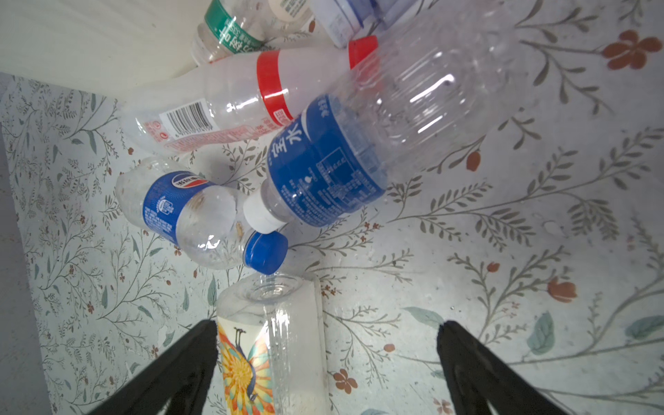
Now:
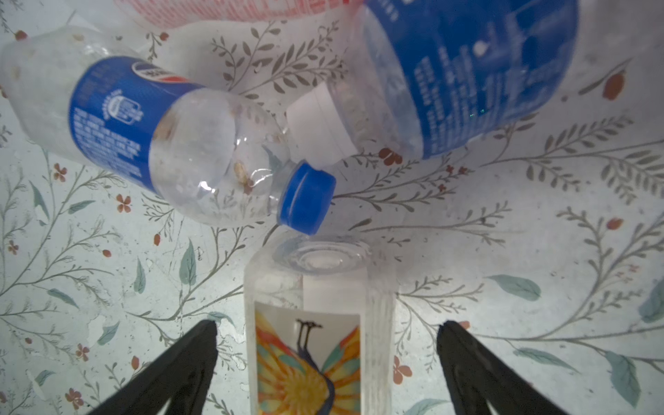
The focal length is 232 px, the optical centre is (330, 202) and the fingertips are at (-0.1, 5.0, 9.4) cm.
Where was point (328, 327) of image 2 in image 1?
[248, 332]
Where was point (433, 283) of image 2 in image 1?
[365, 311]
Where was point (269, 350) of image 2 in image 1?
[224, 345]
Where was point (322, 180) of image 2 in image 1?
[271, 239]
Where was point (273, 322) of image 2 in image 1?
[225, 329]
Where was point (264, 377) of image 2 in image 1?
[224, 362]
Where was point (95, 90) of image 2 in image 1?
[153, 197]
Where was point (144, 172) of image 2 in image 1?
[174, 239]
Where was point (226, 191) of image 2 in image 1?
[214, 249]
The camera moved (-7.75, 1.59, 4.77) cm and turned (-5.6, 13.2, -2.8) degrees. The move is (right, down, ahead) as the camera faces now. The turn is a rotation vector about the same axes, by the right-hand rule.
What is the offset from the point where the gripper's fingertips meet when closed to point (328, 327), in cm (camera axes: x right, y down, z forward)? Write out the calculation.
In image 1: (248, 332)
Lens distortion: small
With the camera's turn undone = (248, 332) rotated by (5.6, -13.2, 2.8) degrees = (181, 311)
Shift in x = 181 - 328 = -147 px
Pixels from centre = 181 - 330 = -149 px
Depth = (focal length · move right - pixels from centre · move ahead) / shift = (232 · (-7.75) - (-149) · 4.77) / (-147) = (-1798 - (-710.73)) / (-147) = -1087.27 / (-147) = 7.4 cm
Right of the camera ≈ -0.1 cm
Down from the camera ≈ 3.7 cm
From the fingertips = (right, down, depth) - fingertips = (-0.1, 3.7, 7.4) - (-0.1, 5.0, 9.4) = (0.0, -1.3, -2.0) cm
Between the fingers? no
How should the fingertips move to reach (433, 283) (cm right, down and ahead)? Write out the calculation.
In image 1: (365, 311)
Lens distortion: small
With the camera's turn undone = (365, 311) rotated by (5.6, -13.2, 2.8) degrees = (306, 284)
Shift in x = 306 - 433 = -127 px
Pixels from centre = 306 - 330 = -24 px
Depth = (focal length · move right - pixels from centre · move ahead) / shift = (232 · (-7.75) - (-24) · 4.77) / (-127) = (-1798 - (-114.48)) / (-127) = -1683.52 / (-127) = 13.3 cm
Right of the camera ≈ 5.9 cm
Down from the camera ≈ 4.4 cm
From the fingertips = (right, down, depth) - fingertips = (5.9, 4.4, 13.3) - (-0.1, 5.0, 9.4) = (6.0, -0.6, 3.9) cm
Between the fingers? no
